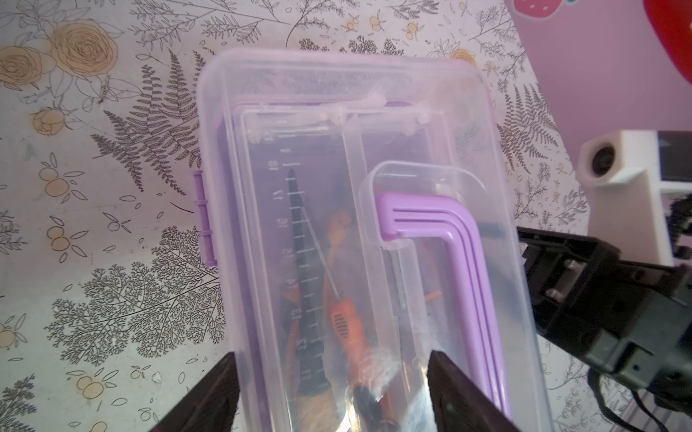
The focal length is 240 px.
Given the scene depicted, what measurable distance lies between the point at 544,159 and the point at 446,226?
0.326 meters

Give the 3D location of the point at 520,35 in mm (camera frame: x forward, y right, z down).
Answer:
(334, 255, -247)

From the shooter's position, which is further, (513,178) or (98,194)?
(513,178)

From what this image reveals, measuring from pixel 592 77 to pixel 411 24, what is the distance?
0.278 metres

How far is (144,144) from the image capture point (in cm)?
18.7

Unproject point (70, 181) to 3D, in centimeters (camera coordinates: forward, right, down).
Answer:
(17.2, -18.8, -3.0)

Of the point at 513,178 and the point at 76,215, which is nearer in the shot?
the point at 76,215

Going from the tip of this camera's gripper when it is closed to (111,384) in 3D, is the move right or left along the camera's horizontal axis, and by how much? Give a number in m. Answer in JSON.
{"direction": "left", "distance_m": 0.157}

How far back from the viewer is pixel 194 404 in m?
0.068

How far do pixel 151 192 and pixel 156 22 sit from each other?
13.1cm

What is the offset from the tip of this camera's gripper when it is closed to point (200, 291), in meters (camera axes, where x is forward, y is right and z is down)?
(0.096, -0.106, -0.003)

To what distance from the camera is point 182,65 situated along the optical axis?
20.0cm

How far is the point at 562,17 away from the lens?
337mm

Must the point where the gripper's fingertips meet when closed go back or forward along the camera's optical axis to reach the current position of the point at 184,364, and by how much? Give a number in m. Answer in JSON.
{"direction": "forward", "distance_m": 0.089}

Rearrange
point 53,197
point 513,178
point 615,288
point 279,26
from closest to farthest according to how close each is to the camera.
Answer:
point 615,288 < point 53,197 < point 279,26 < point 513,178

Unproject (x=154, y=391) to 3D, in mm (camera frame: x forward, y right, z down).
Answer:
(176, -132, 113)

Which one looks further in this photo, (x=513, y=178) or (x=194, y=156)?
(x=513, y=178)

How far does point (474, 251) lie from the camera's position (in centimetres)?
11.4

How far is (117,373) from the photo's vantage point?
170 mm

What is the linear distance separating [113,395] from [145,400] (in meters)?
0.020

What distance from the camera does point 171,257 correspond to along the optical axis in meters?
0.186

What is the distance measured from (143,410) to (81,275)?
0.328 ft

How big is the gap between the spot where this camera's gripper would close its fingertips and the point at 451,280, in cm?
6.7

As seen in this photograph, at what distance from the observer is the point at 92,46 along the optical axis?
18.2cm

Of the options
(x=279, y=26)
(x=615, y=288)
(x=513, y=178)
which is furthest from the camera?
(x=513, y=178)

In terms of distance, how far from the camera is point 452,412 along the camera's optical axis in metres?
0.075

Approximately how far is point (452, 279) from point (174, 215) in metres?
0.199
